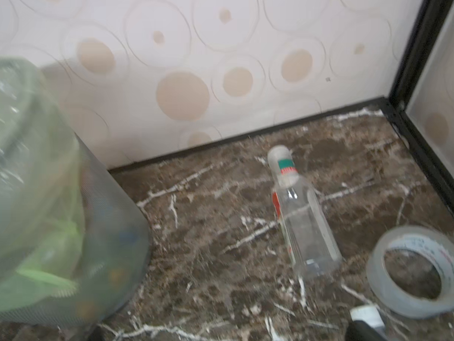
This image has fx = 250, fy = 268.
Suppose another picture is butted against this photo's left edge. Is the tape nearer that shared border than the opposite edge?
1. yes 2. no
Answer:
2
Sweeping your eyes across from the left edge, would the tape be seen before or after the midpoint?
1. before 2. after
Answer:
2
